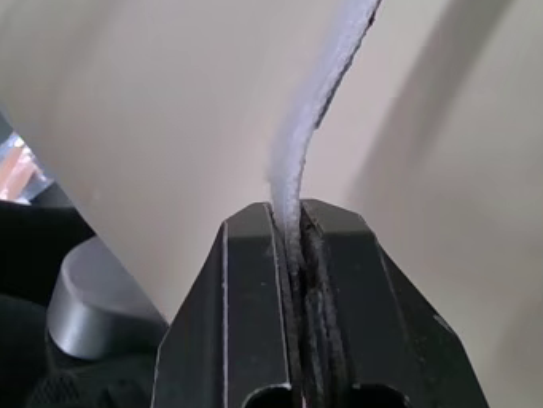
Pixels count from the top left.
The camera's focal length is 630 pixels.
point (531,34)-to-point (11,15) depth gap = 6 inches
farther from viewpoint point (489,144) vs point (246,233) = point (489,144)
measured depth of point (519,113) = 4 inches
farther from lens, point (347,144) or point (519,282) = point (347,144)
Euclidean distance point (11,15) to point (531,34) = 9 inches
